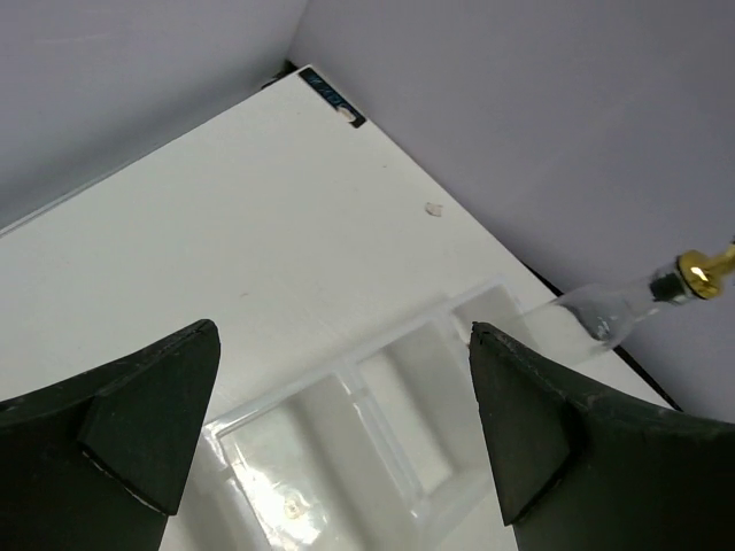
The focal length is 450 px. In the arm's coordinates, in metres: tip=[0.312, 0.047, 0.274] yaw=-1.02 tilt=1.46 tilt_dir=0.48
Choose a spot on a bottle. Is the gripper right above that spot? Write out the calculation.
Bottle: pixel (586, 321)
Where the gripper would land: (178, 457)
Gap right in the image ~ 0.260 m
Gap up in the image ~ 0.098 m
Image right, in the arm's axes = (cos(yaw), sin(yaw)) = (cos(-1.02), sin(-1.02)) = (0.523, -0.852)
Image up, in the arm's axes = (-sin(yaw), cos(yaw)) = (0.852, 0.523)
Move = gap right * image right + gap up * image up = 0.260 * (0.523, -0.852) + 0.098 * (0.852, 0.523) = (0.219, -0.170) m
Goal = tip + move = (0.312, 0.047) + (0.219, -0.170) = (0.531, -0.123) m
Distance to move = sqrt(0.219**2 + (-0.170)**2) = 0.277 m
Lined up (within 0.02 m)? 0.277 >= 0.02, so no
